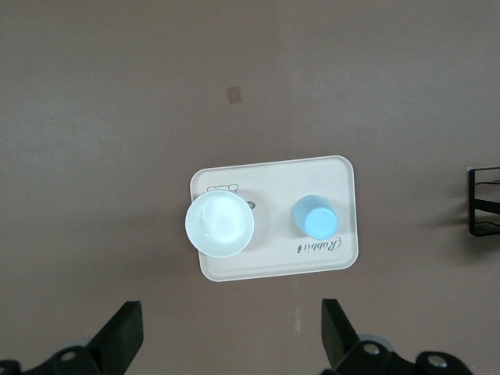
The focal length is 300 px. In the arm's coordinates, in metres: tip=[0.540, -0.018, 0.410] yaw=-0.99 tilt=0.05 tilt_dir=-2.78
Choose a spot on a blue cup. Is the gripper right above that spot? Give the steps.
Blue cup: at (316, 218)
Spot straight below the gripper: (249, 193)
Error right in the picture ~ 0.111 m
Error up in the picture ~ -0.031 m
Picture right, in the arm's axes = (cos(yaw), sin(yaw)) = (cos(-0.99), sin(-0.99)) = (0.549, -0.836)
Picture up, in the arm's axes = (-sin(yaw), cos(yaw)) = (0.836, 0.549)
Move = error right * picture right + error up * picture up = 0.111 * (0.549, -0.836) + (-0.031) * (0.836, 0.549) = (0.035, -0.110) m
Target = tip + move = (0.540, -0.018) + (0.035, -0.110) = (0.575, -0.128) m
Length of the move = sqrt(0.035**2 + (-0.110)**2) = 0.115 m
Lined up (within 0.02 m)? 0.115 >= 0.02, so no
